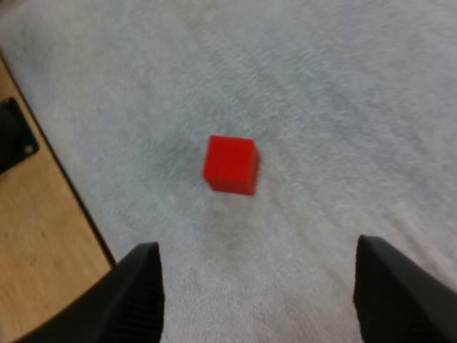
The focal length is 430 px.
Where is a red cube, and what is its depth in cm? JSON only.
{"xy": [230, 164], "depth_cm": 36.2}
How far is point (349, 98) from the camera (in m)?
0.41
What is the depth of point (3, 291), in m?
0.40
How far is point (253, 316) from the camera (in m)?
0.35
